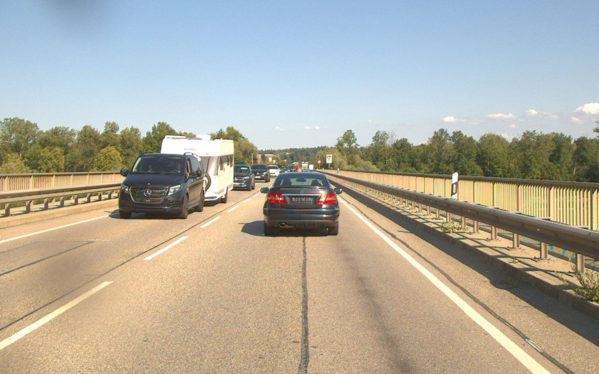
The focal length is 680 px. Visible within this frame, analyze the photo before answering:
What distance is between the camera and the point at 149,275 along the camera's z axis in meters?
9.36

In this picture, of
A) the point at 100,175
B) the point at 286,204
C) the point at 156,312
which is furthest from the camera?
the point at 100,175

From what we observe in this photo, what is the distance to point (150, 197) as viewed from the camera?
19.6 m

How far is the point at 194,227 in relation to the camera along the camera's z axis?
54.0ft

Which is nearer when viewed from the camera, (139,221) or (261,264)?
(261,264)

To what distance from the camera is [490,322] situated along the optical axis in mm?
6484

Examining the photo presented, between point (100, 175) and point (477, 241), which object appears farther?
point (100, 175)

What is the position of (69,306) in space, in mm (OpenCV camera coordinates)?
(-2463, 1218, 7386)

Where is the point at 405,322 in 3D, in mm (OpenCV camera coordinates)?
(1005, 1227, 6465)

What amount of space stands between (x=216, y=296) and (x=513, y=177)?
30.6 feet

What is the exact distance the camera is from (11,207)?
17.9 m

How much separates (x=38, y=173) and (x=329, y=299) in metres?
17.6

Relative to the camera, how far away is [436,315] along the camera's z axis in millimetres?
6829

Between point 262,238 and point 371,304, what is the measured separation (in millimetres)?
6995

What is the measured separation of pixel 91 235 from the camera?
47.9ft

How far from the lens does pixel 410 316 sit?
688cm

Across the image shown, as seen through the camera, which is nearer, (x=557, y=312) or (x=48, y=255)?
(x=557, y=312)

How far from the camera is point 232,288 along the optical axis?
834 cm

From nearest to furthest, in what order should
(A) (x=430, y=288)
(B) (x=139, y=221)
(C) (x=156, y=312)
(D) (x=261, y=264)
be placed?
(C) (x=156, y=312), (A) (x=430, y=288), (D) (x=261, y=264), (B) (x=139, y=221)

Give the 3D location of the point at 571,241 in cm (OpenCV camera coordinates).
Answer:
(327, 62, 810)

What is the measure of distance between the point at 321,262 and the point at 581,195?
15.1ft

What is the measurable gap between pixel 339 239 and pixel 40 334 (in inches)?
325

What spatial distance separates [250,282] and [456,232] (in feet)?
19.8
